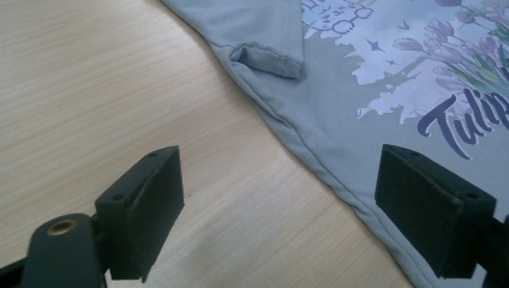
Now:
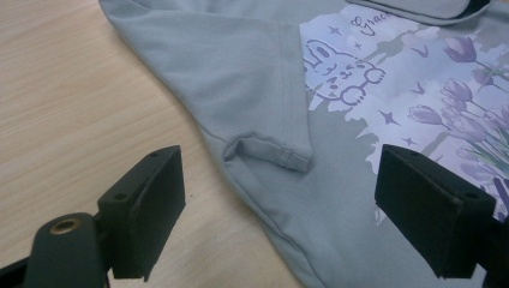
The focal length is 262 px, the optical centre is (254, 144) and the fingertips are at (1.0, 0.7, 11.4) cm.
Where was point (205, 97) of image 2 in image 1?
[216, 23]
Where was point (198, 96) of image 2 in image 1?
[210, 22]
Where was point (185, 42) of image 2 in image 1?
out of view
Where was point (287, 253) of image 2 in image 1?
[280, 131]
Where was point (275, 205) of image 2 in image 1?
[271, 94]
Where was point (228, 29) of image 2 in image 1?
out of view
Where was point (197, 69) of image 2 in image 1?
[211, 6]
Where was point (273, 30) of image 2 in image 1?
out of view
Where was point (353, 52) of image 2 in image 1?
out of view
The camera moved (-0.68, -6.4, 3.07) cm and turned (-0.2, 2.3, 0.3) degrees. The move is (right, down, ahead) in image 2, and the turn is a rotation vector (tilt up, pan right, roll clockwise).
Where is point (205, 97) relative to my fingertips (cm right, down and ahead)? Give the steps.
Match in image 1: (216, 23)
Lens distortion: small
Without the rotation = (216, 23) rotated by (0.2, -2.3, -0.3) degrees = (204, 21)
Parallax in y = 21 - 97 = -76 px
Pixels from centre = 21 - 144 = -123 px
Depth = (focal length × move down - pixels from centre × move ahead) / parallax = (262 × (-6.4) - (-123) × 3.07) / (-76) = (-1676.8 - (-377.61)) / (-76) = -1299.19 / (-76) = 17.1 cm
Right of the camera = (x - centre x) × depth / focal length = (205 - 254) × 17.1 / 262 = -3.2 cm
Down from the camera = (y - centre y) × depth / focal length = (97 - 144) × 17.1 / 262 = -3.1 cm
From the fingertips = (right, down, depth) - fingertips = (-3.2, -3.1, 17.1) - (1.0, 0.7, 11.4) = (-4.2, -3.8, 5.7) cm
If I closed now, would that point be between the fingertips? no
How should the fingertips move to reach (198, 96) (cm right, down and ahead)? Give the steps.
Match in image 1: (210, 22)
Lens distortion: small
Without the rotation = (210, 22) rotated by (0.2, -2.3, -0.3) degrees = (198, 20)
Parallax in y = 20 - 96 = -76 px
Pixels from centre = 20 - 144 = -124 px
Depth = (focal length × move down - pixels from centre × move ahead) / parallax = (262 × (-6.4) - (-124) × 3.07) / (-76) = (-1676.8 - (-380.68)) / (-76) = -1296.12 / (-76) = 17.1 cm
Right of the camera = (x - centre x) × depth / focal length = (198 - 254) × 17.1 / 262 = -3.7 cm
Down from the camera = (y - centre y) × depth / focal length = (96 - 144) × 17.1 / 262 = -3.1 cm
From the fingertips = (right, down, depth) - fingertips = (-3.7, -3.1, 17.1) - (1.0, 0.7, 11.4) = (-4.7, -3.8, 5.7) cm
If I closed now, would that point be between the fingertips? no
